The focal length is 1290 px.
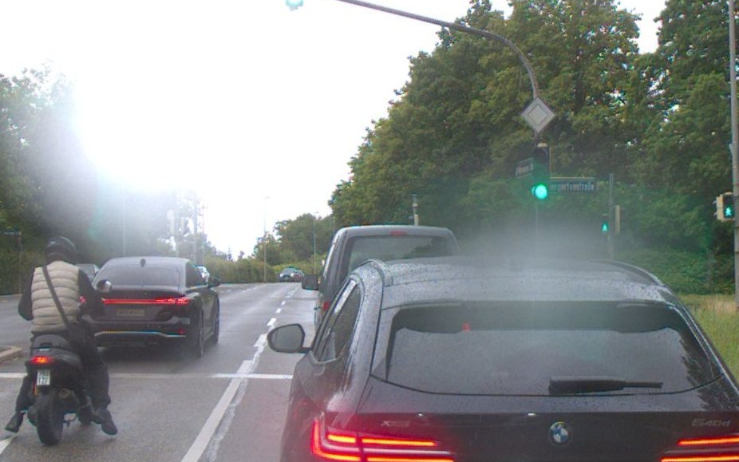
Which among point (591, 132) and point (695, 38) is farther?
point (591, 132)

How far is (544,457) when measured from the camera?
4287mm

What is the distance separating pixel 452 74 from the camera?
2645 inches

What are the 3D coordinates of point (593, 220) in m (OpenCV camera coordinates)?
(8.74, -0.37, 50.24)

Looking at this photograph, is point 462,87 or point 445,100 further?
point 445,100

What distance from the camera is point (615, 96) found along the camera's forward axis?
5743 centimetres

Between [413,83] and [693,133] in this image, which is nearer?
[693,133]

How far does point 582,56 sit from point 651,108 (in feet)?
27.9

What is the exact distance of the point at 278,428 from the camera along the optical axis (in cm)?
1152

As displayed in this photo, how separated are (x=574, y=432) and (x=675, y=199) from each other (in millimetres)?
48579

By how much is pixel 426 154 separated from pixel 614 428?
6320 cm

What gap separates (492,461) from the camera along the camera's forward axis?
433 cm

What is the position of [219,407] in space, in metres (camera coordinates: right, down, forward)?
(-1.50, 1.69, 12.94)

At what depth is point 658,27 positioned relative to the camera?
175 ft

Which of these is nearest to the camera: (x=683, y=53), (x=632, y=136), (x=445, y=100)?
(x=683, y=53)

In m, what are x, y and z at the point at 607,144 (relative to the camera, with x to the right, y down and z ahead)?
(10.84, -3.72, 58.59)

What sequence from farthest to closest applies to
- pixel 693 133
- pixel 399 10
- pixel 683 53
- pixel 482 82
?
pixel 482 82 > pixel 683 53 > pixel 693 133 > pixel 399 10

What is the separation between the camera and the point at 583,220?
50356mm

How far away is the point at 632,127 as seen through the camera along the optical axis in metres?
57.8

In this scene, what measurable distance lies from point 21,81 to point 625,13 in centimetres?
3849

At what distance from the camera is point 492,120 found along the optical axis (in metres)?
60.8

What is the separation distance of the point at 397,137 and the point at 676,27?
23964 millimetres

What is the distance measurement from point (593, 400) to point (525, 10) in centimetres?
5799
